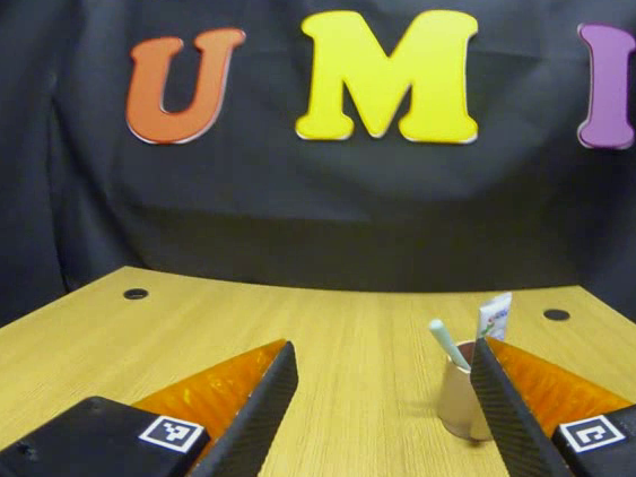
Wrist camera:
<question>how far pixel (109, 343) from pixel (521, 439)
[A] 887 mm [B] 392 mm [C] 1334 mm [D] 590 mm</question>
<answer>D</answer>
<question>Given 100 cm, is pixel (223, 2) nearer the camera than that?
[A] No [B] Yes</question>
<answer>B</answer>
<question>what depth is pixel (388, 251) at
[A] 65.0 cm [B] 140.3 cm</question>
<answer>A</answer>
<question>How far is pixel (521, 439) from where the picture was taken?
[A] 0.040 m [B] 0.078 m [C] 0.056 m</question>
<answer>B</answer>
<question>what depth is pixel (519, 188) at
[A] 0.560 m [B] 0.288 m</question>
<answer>A</answer>
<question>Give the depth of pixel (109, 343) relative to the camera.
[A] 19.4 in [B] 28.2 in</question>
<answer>A</answer>
